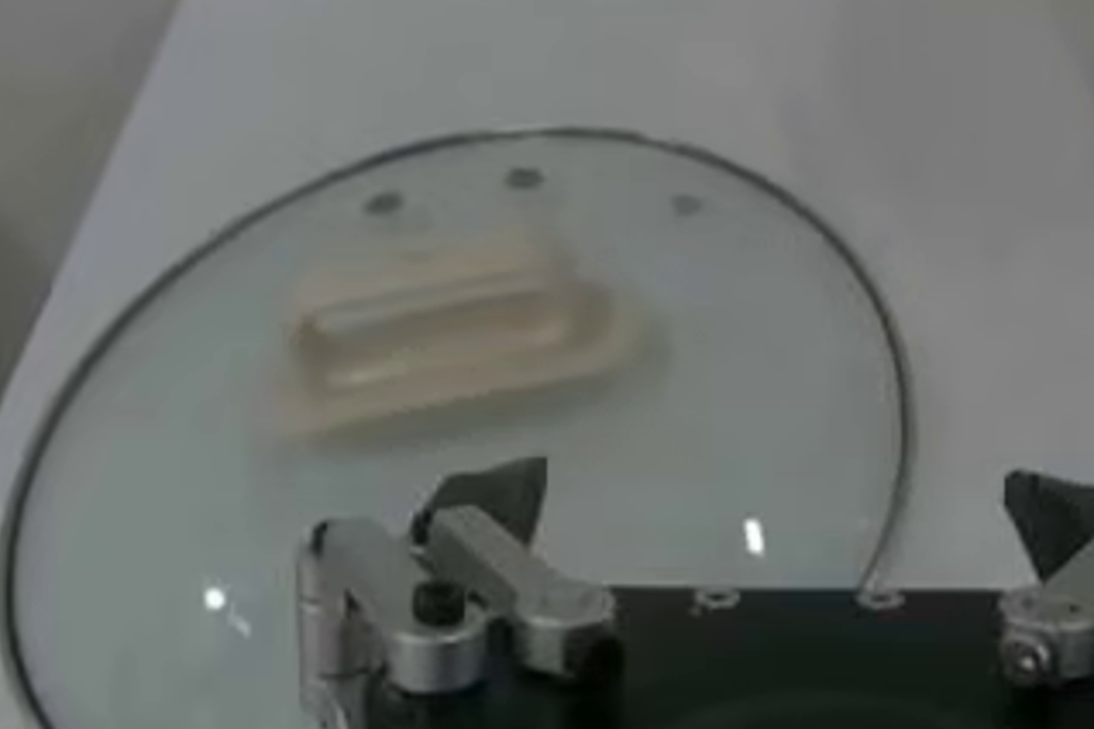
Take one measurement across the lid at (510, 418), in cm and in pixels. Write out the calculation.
Actual span ≈ 27.8 cm
Opposite edges: (8, 663), (849, 253)
Apparent span = √((849 - 8)² + (663 - 253)²) = 936 px
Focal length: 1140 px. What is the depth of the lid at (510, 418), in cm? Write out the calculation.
Distance = focal length · actual span / apparent span = 1140 · 27.8 / 936 = 33.9 cm
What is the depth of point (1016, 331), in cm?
37.8
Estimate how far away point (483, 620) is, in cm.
14.7
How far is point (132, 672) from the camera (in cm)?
29.8
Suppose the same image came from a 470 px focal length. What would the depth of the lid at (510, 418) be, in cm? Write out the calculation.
Distance = focal length · actual span / apparent span = 470 · 27.8 / 936 = 14.0 cm
